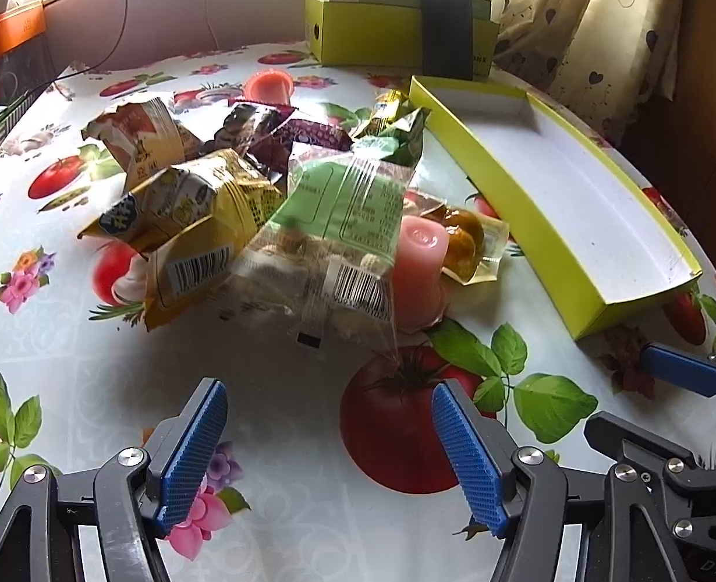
Is the point at x=456, y=485 out past 0.2m from the camera?
Answer: No.
Is the point at x=278, y=340 out past 0.09m from the camera?
Answer: Yes.
Is the point at x=485, y=439 out past 0.2m from the camera?
Answer: No.
